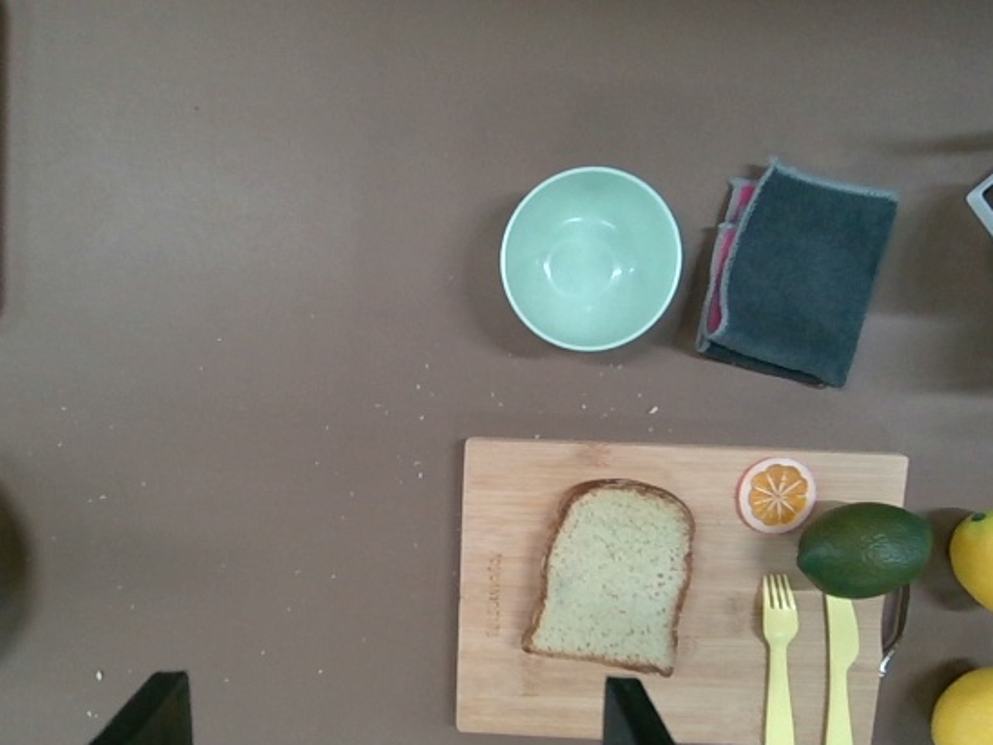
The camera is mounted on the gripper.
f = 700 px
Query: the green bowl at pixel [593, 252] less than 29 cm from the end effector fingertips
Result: No
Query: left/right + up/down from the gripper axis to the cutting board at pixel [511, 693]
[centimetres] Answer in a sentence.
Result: Aligning the claw with the cutting board at pixel [511, 693] in the gripper's own frame takes 6.3 cm right and 18.8 cm down.
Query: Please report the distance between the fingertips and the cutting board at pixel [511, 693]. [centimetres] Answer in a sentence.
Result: The Euclidean distance from the gripper fingertips to the cutting board at pixel [511, 693] is 42.2 cm.
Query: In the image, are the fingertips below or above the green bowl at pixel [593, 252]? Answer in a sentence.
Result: In the image, the fingertips are below the green bowl at pixel [593, 252].
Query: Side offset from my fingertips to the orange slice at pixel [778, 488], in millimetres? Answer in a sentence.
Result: To be in line with the orange slice at pixel [778, 488], the fingertips should slide 257 mm right.
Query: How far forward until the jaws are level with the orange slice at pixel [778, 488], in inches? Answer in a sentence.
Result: Ignoring sideways offset, the orange slice at pixel [778, 488] is ahead of the fingertips along the gripper's axis by 13.8 in.
